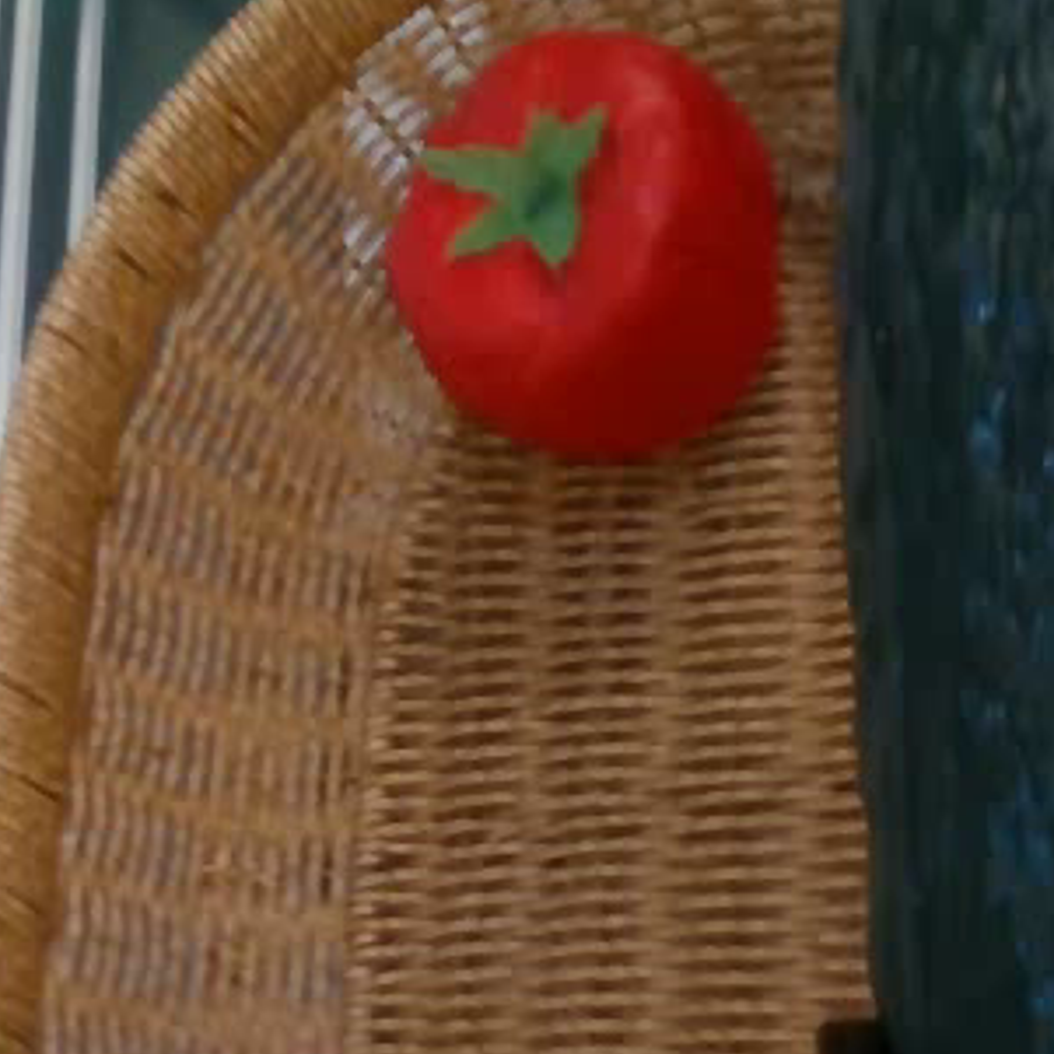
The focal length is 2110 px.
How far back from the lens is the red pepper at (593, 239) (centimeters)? 38 cm
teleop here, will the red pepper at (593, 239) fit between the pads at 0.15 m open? yes
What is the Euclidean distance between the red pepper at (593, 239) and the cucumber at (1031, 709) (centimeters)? 25 cm
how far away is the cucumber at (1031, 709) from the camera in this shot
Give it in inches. 6 in
